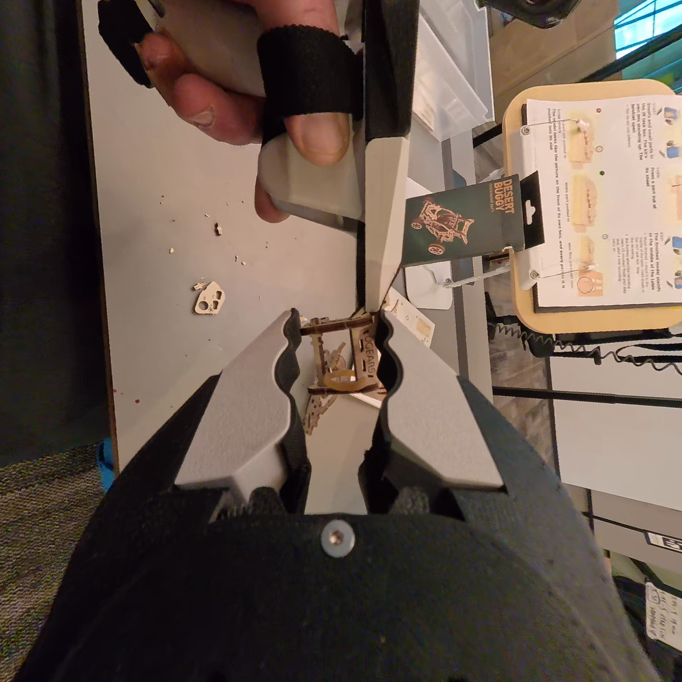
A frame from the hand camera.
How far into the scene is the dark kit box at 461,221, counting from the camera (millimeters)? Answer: The dark kit box at 461,221 sits about 382 millimeters away.
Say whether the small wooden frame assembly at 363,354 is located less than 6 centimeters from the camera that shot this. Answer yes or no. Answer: no
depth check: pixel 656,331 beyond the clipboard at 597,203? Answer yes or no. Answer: yes
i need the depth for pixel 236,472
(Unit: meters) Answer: It's 0.063 meters away.
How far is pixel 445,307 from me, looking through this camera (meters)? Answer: Roughly 0.569 meters.
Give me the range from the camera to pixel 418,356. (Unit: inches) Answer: Maybe 4.0 inches.
